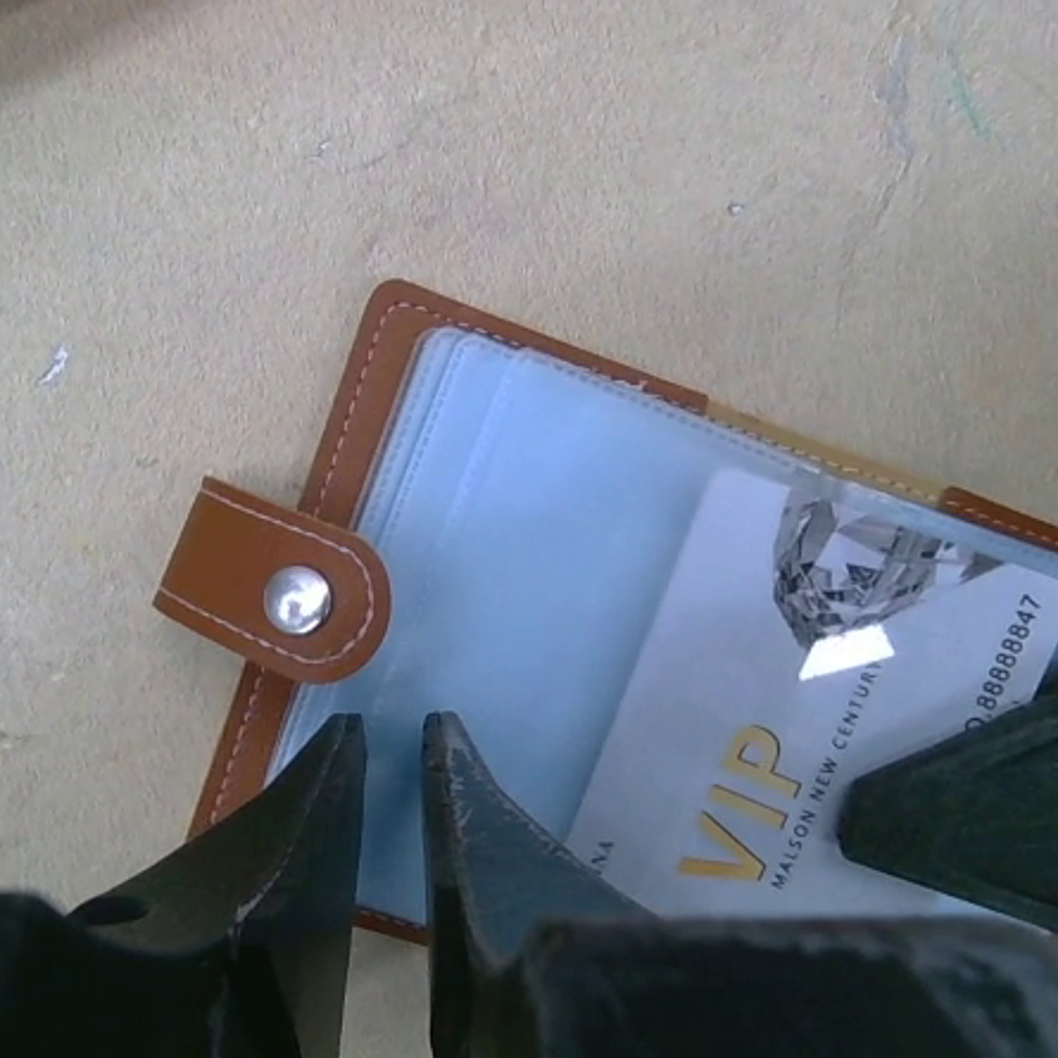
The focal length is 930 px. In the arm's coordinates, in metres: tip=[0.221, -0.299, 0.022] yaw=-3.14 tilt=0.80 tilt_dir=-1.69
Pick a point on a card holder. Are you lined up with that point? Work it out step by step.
Card holder: pixel (521, 476)
Going straight down, the gripper lands at: (390, 732)
Error right in the picture ≈ 0.021 m
Error up in the picture ≈ 0.041 m
Picture right, in the arm's axes = (cos(yaw), sin(yaw)) = (cos(-3.14), sin(-3.14)) = (-1.000, -0.002)
Picture up, in the arm's axes = (-sin(yaw), cos(yaw)) = (0.002, -1.000)
Move = error right × picture right + error up × picture up = 0.021 × (-1.000, -0.002) + 0.041 × (0.002, -1.000) = (-0.021, -0.041) m
Target = tip + move = (0.221, -0.299) + (-0.021, -0.041) = (0.200, -0.340) m
Distance to move = √((-0.021)² + (-0.041)²) = 0.046 m
Lined up (within 0.02 m)? 0.046 ≥ 0.02, so no
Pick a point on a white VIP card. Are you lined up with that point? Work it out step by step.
White VIP card: pixel (828, 640)
Going straight down, the gripper lands at: (390, 732)
Error right in the picture ≈ 0.070 m
Error up in the picture ≈ 0.016 m
Picture right, in the arm's axes = (cos(yaw), sin(yaw)) = (cos(-3.14), sin(-3.14)) = (-1.000, -0.002)
Picture up, in the arm's axes = (-sin(yaw), cos(yaw)) = (0.002, -1.000)
Move = error right × picture right + error up × picture up = 0.070 × (-1.000, -0.002) + 0.016 × (0.002, -1.000) = (-0.070, -0.016) m
Target = tip + move = (0.221, -0.299) + (-0.070, -0.016) = (0.151, -0.315) m
Distance to move = √((-0.070)² + (-0.016)²) = 0.072 m
Lined up (within 0.02 m)? 0.072 ≥ 0.02, so no
